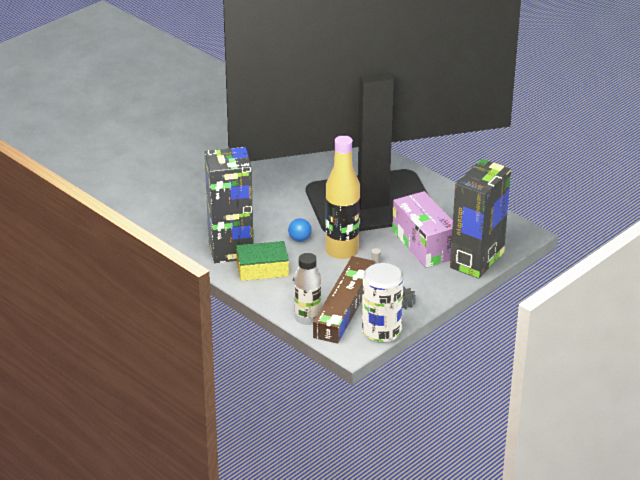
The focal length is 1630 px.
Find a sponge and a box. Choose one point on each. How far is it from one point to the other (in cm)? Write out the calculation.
Sponge: at (262, 260), depth ~ 283.4 cm
Box: at (423, 228), depth ~ 285.8 cm
Gap across the image ~ 28.8 cm
Depth gap = 285.8 - 283.4 = 2.4 cm
Distance = sqrt(gap across the image**2 + depth gap**2) = sqrt(28.8**2 + 2.4**2) = 28.9 cm
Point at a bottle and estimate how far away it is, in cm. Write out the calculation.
Pixel: (307, 289)
Edge pixels: (294, 289), (320, 289)
Apparent size = 320 - 294 = 26 px
Actual size ~ 4.3 cm
Distance = focal length * actual size / apparent size = 1630 * 4.3 / 26 = 269.6 cm
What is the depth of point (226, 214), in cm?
283.5
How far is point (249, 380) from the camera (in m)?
4.01
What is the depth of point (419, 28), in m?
2.85
